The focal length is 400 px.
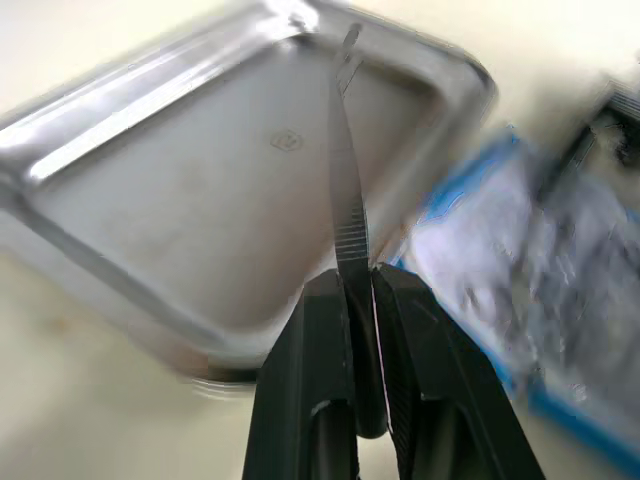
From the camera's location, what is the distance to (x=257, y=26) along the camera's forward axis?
0.340 meters

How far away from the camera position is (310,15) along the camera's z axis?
357 mm

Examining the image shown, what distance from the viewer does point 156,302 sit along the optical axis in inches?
7.29

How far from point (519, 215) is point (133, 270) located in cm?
21.9

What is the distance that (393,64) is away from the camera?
34.1 centimetres

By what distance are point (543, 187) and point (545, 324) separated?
0.328 ft

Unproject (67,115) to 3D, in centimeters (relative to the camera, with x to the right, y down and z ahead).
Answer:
(-15.6, -7.7, 24.0)

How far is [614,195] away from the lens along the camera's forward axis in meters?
0.263

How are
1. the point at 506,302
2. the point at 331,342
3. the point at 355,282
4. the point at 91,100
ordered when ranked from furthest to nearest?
the point at 91,100, the point at 506,302, the point at 355,282, the point at 331,342

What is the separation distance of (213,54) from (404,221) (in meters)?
0.208

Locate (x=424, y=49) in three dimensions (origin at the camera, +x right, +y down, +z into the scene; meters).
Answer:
(0.087, -0.159, 0.328)

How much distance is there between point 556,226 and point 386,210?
103mm

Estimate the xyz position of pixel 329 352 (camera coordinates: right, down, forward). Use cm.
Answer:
(0.1, 1.8, 6.4)

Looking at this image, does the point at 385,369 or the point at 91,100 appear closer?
the point at 385,369

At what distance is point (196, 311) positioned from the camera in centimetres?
18.4

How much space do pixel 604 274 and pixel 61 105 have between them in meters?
0.337

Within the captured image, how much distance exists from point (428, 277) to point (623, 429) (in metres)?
0.105

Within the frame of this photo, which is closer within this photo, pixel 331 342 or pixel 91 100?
pixel 331 342

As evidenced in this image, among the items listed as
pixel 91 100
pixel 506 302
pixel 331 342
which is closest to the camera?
pixel 331 342

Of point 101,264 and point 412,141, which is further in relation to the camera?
point 412,141

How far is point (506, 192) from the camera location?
0.808ft

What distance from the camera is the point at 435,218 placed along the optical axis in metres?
0.229

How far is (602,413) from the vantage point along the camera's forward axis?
17.4 centimetres
